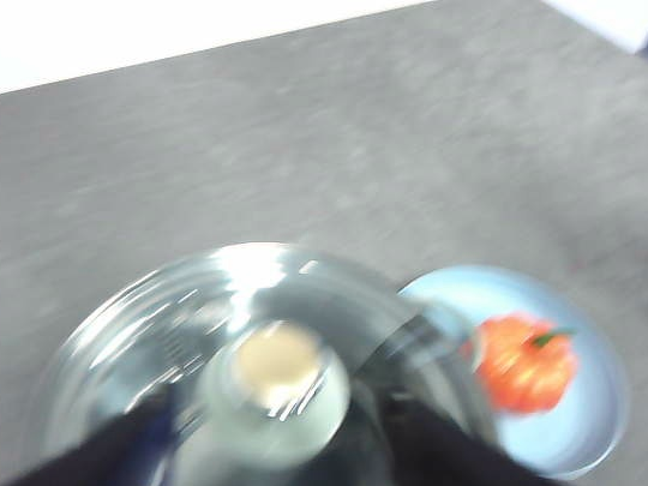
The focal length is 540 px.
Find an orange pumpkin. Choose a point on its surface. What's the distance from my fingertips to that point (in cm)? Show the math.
Where the fingertips would meet: at (283, 419), depth: about 12.3 cm
Orange pumpkin: at (527, 369), depth: about 40.9 cm
Forward = object depth - fingertip depth = 40.9 - 12.3 = 28.6 cm
Right of the fingertips: about 18.4 cm
Down from the fingertips: about 3.0 cm
Distance = sqrt(forward^2 + right^2 + down^2) = sqrt(28.6^2 + 18.4^2 + 3.0^2) = 34.1 cm
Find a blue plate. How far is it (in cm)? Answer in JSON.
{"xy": [559, 443], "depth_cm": 43.0}
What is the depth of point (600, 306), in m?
0.525
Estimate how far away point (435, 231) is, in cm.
57.4
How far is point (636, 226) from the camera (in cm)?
59.6
